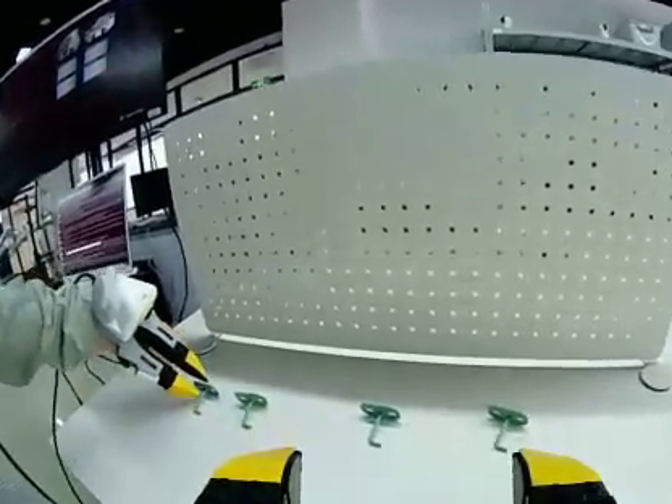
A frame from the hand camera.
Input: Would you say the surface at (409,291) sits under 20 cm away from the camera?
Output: No.
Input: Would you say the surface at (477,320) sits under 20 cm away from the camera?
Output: No.
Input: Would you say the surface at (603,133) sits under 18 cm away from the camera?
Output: No.
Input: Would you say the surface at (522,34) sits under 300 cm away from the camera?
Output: Yes.
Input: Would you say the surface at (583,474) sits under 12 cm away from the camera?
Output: Yes.
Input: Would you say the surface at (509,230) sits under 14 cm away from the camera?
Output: No.
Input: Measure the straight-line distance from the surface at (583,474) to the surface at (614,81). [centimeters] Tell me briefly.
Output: Estimated: 36.3 cm.
